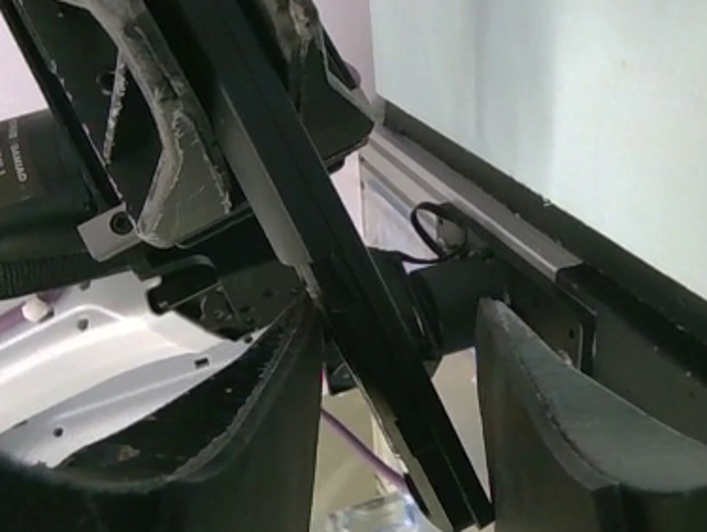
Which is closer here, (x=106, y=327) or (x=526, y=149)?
(x=106, y=327)

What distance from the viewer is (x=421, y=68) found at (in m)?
0.594

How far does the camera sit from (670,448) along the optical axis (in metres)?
0.074

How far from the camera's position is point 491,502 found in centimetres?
13.8

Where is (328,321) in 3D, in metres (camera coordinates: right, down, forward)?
(-0.004, 0.010, 0.133)

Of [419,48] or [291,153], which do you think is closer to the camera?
[291,153]

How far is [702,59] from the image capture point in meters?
0.303

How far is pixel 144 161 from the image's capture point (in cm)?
17.9

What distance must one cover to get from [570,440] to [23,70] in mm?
671

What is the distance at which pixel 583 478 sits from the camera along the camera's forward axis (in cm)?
6.2

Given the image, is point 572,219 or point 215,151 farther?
point 572,219

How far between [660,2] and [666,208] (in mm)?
96

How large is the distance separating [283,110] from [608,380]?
0.355 m

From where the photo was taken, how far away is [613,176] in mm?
380

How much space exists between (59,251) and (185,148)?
5.96 inches

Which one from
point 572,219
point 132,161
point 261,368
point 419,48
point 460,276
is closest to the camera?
point 261,368

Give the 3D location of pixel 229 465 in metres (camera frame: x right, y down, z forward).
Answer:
(-0.012, 0.019, 0.072)

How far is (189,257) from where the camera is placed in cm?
30.6

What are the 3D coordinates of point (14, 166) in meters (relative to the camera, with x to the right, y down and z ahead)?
(-0.120, -0.036, 0.269)

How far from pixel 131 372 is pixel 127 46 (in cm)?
26.6

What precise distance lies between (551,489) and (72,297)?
0.983 ft

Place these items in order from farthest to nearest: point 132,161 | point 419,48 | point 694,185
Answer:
point 419,48
point 694,185
point 132,161

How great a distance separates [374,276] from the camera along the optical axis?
5.09 inches
